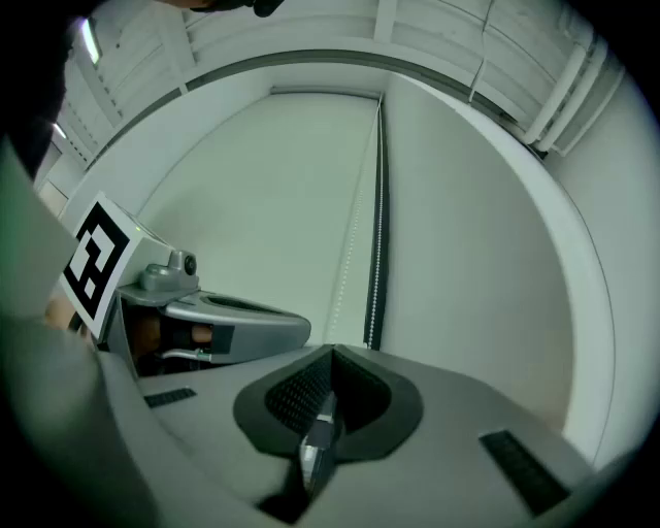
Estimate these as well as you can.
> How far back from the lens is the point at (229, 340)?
about 7.8 cm
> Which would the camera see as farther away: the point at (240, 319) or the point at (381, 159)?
the point at (381, 159)
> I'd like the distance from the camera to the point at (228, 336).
about 7.8 cm
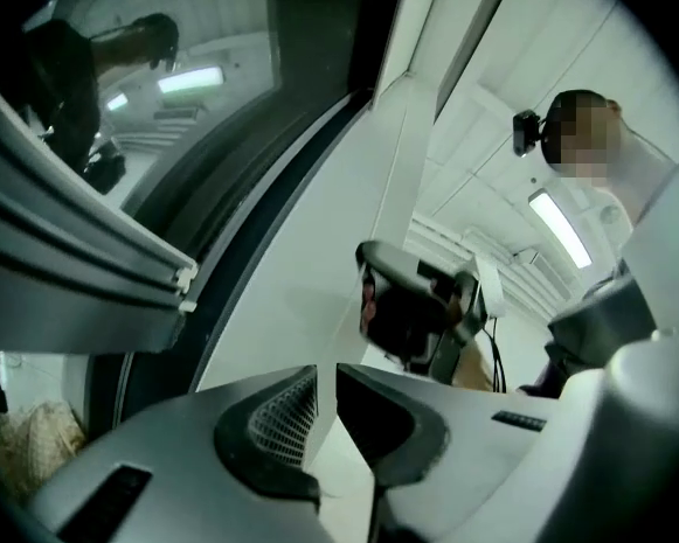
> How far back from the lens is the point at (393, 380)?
about 7.7 cm
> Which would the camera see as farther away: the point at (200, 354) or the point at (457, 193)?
the point at (457, 193)
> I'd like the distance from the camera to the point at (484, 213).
about 172.8 cm
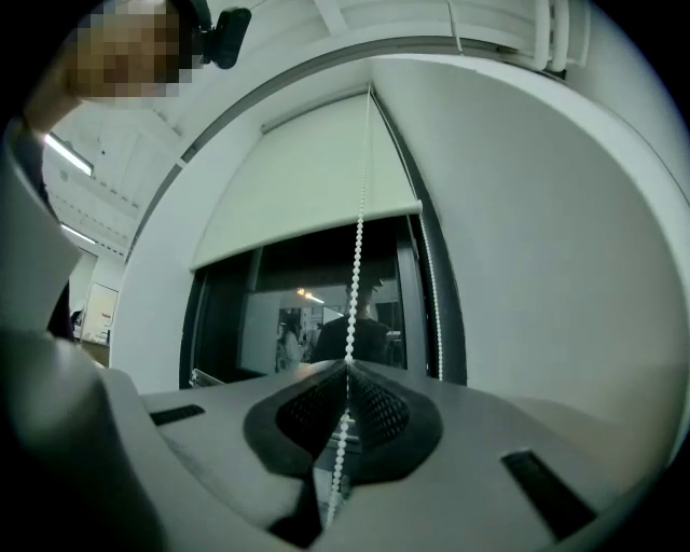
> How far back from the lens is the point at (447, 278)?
about 22.6 cm
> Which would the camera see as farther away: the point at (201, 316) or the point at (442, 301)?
the point at (201, 316)
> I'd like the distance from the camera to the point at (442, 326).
about 20.8 cm
